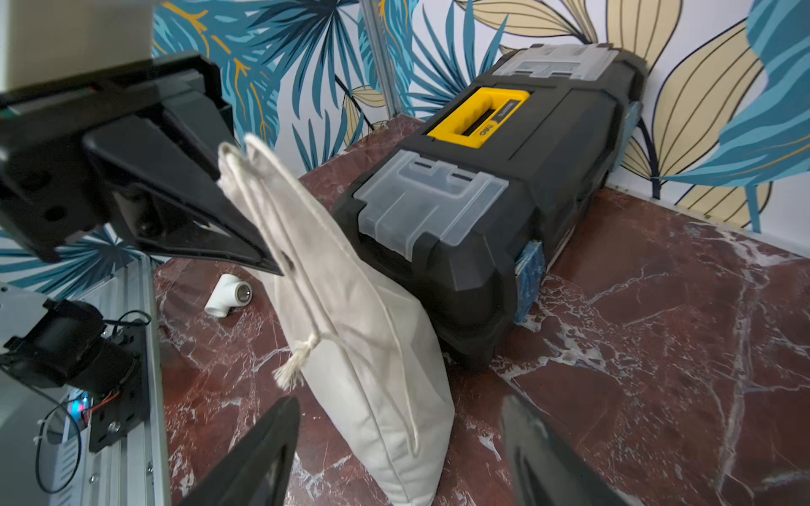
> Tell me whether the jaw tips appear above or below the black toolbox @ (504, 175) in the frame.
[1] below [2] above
[1] below
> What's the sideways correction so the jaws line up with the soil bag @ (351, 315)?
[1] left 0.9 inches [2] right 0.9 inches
[1] left 0.9 inches
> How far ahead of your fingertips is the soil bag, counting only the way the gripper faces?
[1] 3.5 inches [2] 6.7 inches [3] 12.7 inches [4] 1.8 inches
[4] 1.8 inches
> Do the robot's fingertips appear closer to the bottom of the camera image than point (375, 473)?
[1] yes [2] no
[2] no
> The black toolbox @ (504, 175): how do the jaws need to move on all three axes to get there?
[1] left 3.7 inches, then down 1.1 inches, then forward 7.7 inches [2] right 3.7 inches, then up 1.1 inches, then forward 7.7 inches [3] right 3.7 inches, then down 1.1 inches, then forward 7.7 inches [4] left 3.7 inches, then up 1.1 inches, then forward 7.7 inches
[2] right 3.7 inches, then up 1.1 inches, then forward 7.7 inches
